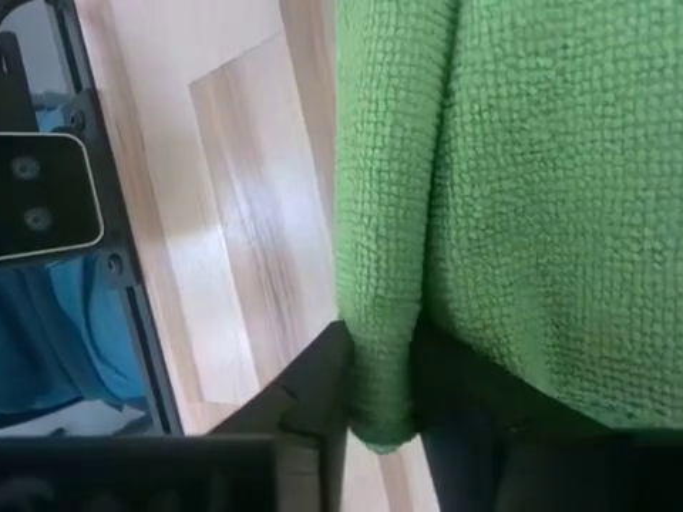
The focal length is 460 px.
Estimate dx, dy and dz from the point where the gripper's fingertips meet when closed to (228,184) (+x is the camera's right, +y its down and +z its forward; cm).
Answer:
(-4.4, -4.2, 3.8)

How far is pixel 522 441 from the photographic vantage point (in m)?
0.06

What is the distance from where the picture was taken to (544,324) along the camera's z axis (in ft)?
0.29

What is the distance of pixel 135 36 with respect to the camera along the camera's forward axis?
0.528 feet

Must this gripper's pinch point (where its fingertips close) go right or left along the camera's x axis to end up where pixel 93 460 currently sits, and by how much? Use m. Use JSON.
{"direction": "left", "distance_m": 0.027}

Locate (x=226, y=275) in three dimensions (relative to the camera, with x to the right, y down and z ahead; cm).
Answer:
(-3.9, 0.7, 15.5)

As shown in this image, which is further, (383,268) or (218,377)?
(218,377)

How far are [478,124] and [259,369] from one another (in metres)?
0.11

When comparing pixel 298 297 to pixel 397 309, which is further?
pixel 298 297

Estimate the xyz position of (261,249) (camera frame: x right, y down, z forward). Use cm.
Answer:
(-2.5, -0.2, 14.4)

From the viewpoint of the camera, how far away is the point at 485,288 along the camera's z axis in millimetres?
90

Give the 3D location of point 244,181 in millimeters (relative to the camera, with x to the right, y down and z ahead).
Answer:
(-30, -23, 143)

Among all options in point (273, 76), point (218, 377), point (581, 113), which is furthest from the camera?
point (218, 377)

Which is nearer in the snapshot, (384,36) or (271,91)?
(384,36)

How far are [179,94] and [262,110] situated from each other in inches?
1.51

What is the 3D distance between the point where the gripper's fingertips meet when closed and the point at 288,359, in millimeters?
46

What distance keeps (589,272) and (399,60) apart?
5.2 centimetres

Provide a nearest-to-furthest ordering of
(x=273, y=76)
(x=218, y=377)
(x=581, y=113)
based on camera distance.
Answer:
(x=581, y=113)
(x=273, y=76)
(x=218, y=377)

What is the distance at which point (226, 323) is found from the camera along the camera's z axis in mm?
160

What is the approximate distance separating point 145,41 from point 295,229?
3.50 inches

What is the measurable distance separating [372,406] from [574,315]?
0.04 metres

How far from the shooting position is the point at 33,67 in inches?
6.93

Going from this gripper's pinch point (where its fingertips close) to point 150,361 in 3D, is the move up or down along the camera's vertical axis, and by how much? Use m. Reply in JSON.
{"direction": "down", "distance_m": 0.026}

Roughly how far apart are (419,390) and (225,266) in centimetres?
8.2

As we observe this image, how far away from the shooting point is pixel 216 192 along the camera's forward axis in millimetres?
151

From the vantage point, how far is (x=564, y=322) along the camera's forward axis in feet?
0.29

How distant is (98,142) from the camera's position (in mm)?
179
